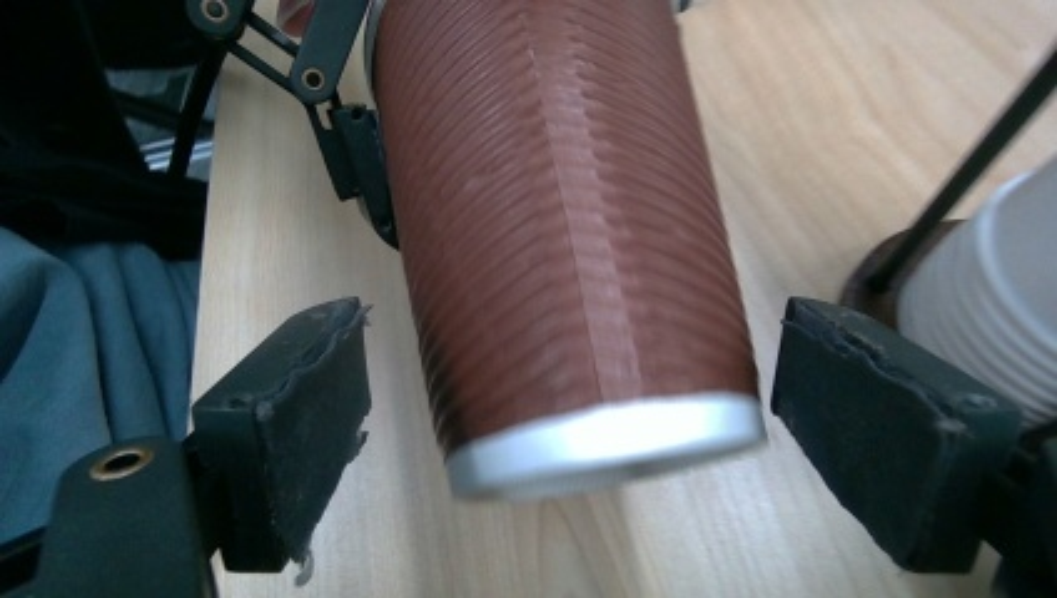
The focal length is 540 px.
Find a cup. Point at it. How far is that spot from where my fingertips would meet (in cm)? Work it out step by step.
Where the fingertips would meet: at (569, 330), depth ~ 11.2 cm
Cup: at (562, 250), depth ~ 8.5 cm
Forward = object depth - fingertip depth = 8.5 - 11.2 = -2.7 cm
Right of the fingertips ~ -0.3 cm
Down from the fingertips ~ -1.4 cm
Distance = sqrt(forward**2 + right**2 + down**2) = sqrt((-2.7)**2 + (-0.3)**2 + (-1.4)**2) = 3.1 cm
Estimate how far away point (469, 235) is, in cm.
9.3
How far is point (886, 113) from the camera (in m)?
0.25
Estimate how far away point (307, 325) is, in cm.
8.3
